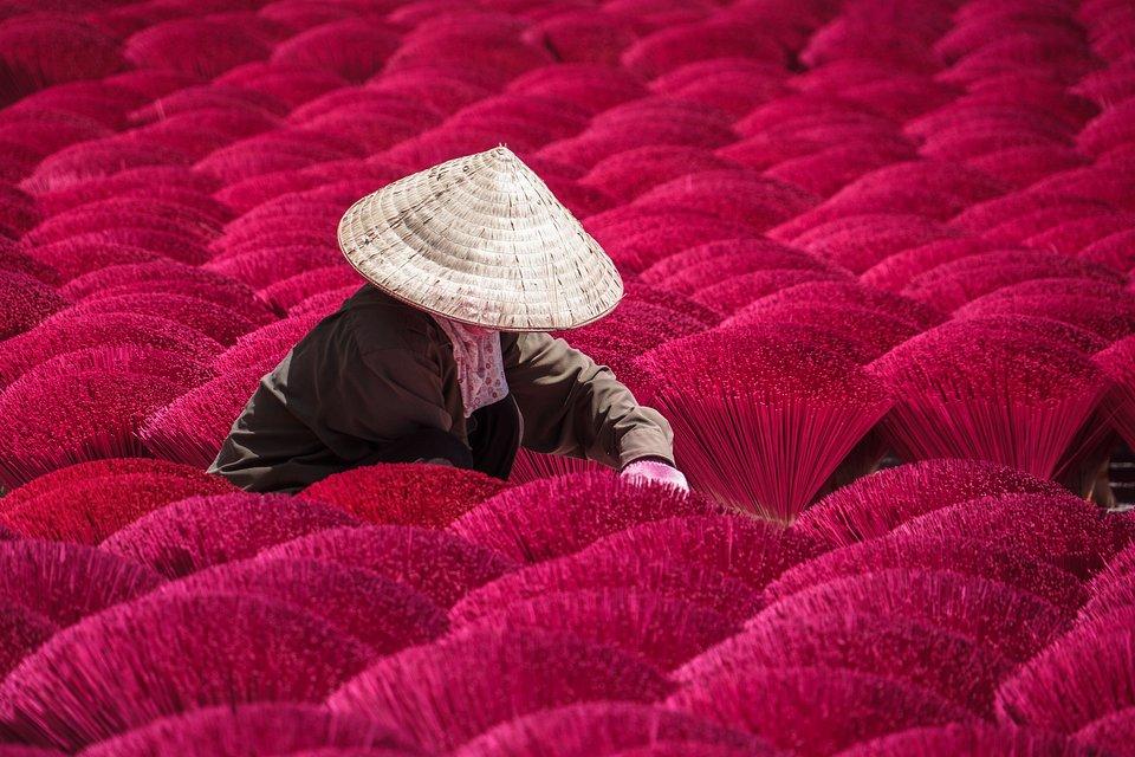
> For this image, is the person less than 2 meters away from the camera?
Nope
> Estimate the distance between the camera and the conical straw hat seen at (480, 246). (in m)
3.36 meters
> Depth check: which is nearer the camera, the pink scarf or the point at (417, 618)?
The point at (417, 618)
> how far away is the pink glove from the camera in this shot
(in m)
3.45 meters
